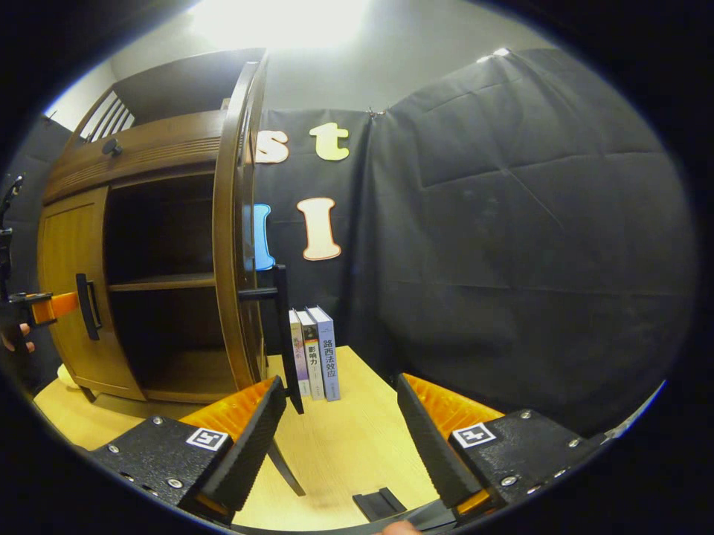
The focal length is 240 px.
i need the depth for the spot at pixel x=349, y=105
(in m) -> 1.291 meters
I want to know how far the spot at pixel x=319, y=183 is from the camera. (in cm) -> 120.8 centimeters
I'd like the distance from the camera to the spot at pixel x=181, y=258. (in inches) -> 21.6 inches
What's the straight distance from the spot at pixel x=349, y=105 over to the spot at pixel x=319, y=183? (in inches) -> 30.4 inches
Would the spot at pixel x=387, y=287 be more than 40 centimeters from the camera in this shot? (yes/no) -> Yes
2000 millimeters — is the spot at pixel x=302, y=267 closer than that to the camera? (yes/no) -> Yes
